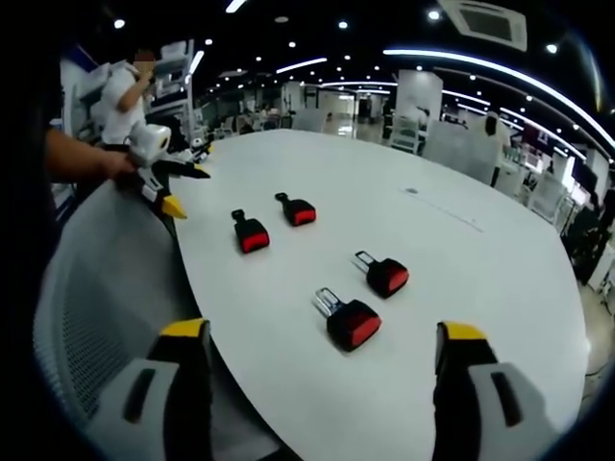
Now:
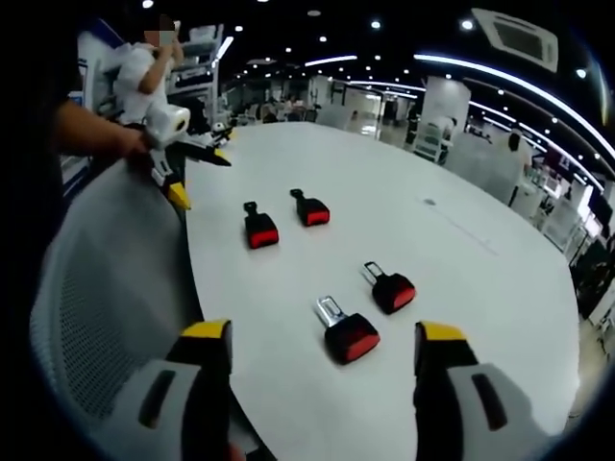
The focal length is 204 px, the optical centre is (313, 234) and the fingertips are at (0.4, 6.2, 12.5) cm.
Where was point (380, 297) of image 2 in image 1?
[374, 283]
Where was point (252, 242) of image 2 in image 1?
[244, 247]
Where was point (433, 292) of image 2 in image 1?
[426, 273]
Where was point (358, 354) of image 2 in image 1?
[363, 339]
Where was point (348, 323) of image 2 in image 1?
[347, 310]
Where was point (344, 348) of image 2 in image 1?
[348, 335]
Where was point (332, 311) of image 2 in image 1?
[330, 301]
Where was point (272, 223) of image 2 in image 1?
[261, 226]
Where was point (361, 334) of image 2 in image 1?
[363, 319]
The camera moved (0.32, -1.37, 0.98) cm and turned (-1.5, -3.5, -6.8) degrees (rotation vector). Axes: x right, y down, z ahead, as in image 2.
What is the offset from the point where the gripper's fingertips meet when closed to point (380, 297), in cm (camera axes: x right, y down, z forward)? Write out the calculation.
In image 1: (374, 283)
Lens distortion: too large to triangulate
Depth ≈ 24.9 cm
Right of the camera ≈ 8.7 cm
Down from the camera ≈ 8.2 cm
From the fingertips = (right, down, depth) - fingertips = (8.7, 8.2, 24.9) - (0.4, 6.2, 12.5) = (8.3, 2.0, 12.4) cm
Between the fingers? no
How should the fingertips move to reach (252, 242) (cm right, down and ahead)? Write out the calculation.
In image 1: (244, 247)
Lens distortion: small
Without the rotation = (244, 247) rotated by (1.5, 3.5, 6.8) degrees = (257, 234)
Parallax in y = 234 - 242 = -8 px, too small to triangulate
Depth ≈ 30.9 cm
Right of the camera ≈ -9.7 cm
Down from the camera ≈ 1.2 cm
From the fingertips = (right, down, depth) - fingertips = (-9.7, 1.2, 30.9) - (0.4, 6.2, 12.5) = (-10.1, -5.0, 18.4) cm
Between the fingers? no
